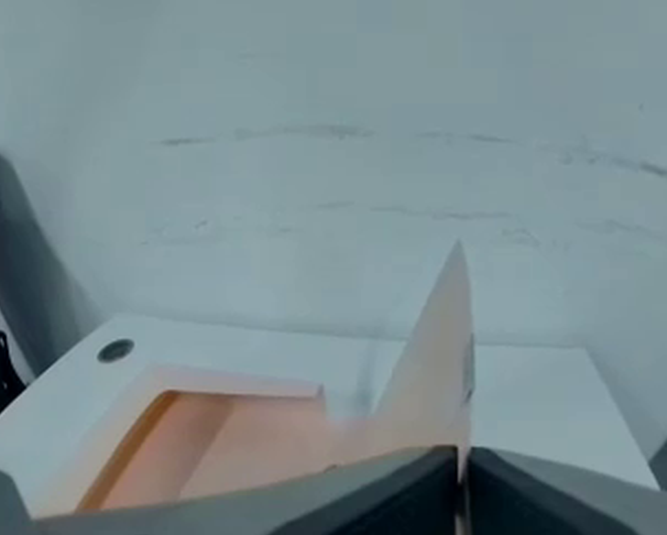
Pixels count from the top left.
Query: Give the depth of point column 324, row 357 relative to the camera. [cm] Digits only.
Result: 53.4
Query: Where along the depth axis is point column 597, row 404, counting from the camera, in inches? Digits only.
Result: 13.4
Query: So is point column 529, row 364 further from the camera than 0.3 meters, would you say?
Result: yes
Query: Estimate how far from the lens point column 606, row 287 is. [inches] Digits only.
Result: 16.3
